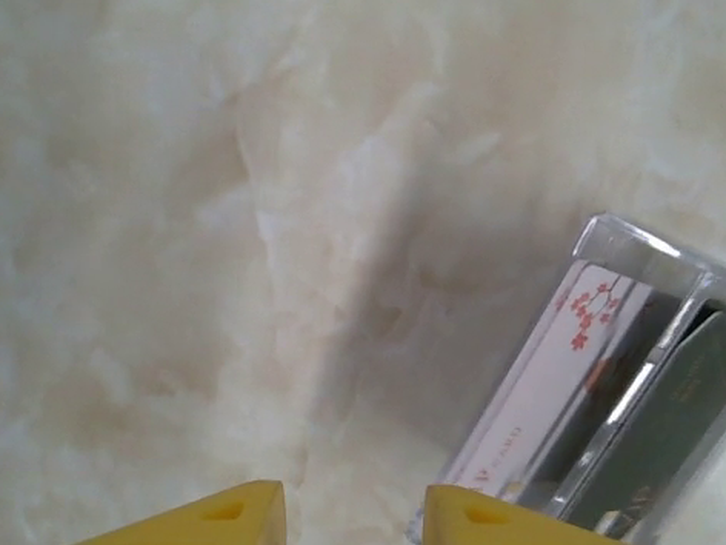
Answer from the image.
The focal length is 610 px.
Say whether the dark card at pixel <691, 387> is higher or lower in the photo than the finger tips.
higher
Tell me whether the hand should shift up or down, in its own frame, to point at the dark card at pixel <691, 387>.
down
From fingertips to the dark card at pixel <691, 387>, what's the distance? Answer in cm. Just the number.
11.7
